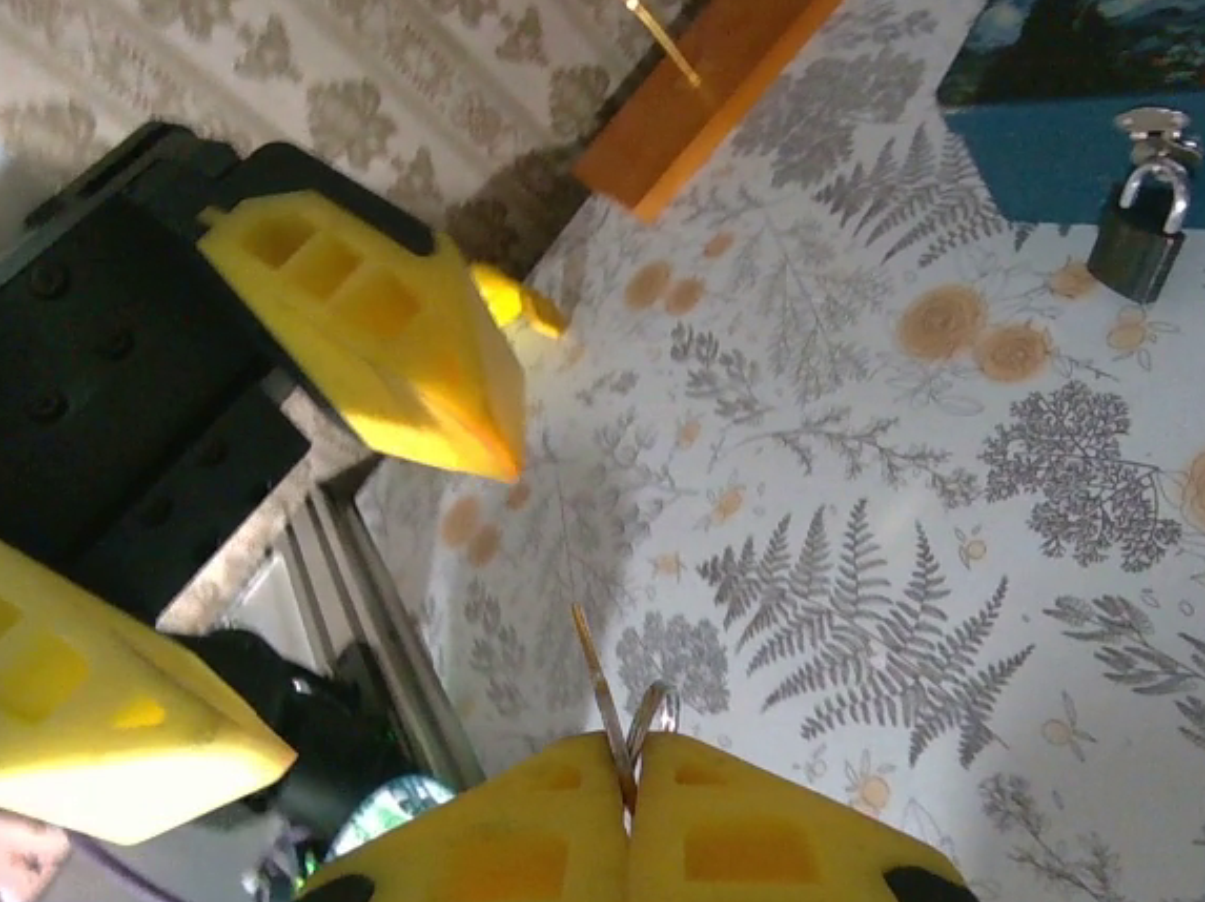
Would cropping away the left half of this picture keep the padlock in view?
Yes
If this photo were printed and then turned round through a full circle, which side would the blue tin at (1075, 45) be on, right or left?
Right
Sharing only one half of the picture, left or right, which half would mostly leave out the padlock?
Left
